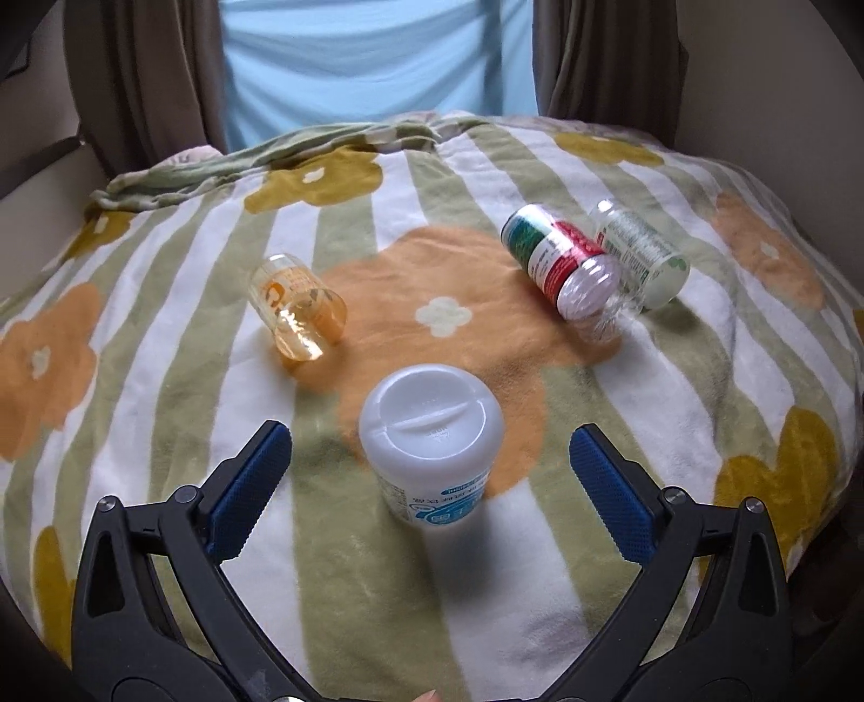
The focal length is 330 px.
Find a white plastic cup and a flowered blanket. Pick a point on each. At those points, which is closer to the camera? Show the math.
White plastic cup: at (432, 427), depth: about 12.5 cm
Flowered blanket: at (161, 379), depth: about 22.7 cm
Depths: 12.5 < 22.7
Closer: white plastic cup
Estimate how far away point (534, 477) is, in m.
0.171
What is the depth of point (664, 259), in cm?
22.5
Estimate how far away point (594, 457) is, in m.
0.093
